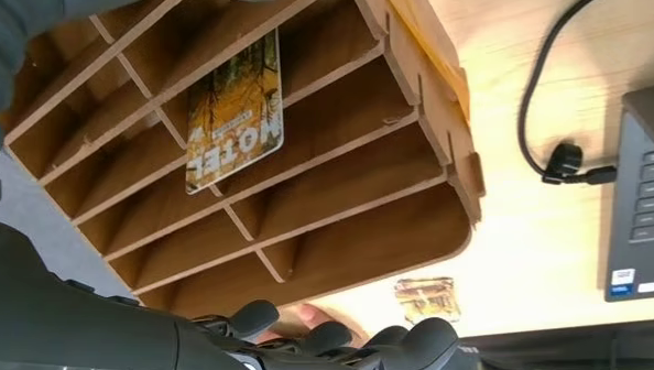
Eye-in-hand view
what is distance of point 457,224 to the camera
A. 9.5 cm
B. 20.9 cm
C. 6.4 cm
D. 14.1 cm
B
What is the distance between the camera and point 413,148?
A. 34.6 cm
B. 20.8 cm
B
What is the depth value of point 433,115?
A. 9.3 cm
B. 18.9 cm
B
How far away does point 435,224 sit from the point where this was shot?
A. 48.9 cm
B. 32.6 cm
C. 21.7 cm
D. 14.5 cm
C
